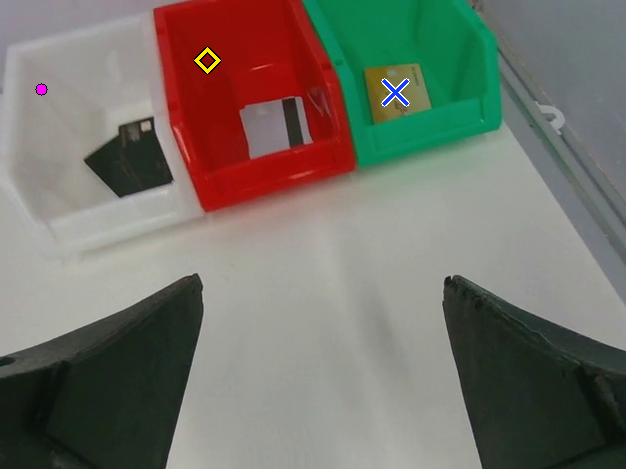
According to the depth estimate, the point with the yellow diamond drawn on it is 388mm from the camera.
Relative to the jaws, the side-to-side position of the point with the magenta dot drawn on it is 240mm left.
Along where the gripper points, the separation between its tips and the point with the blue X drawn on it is 264mm.
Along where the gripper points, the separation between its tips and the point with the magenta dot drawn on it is 240mm.
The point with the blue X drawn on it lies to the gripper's right.
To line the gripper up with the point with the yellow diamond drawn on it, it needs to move 107mm left.
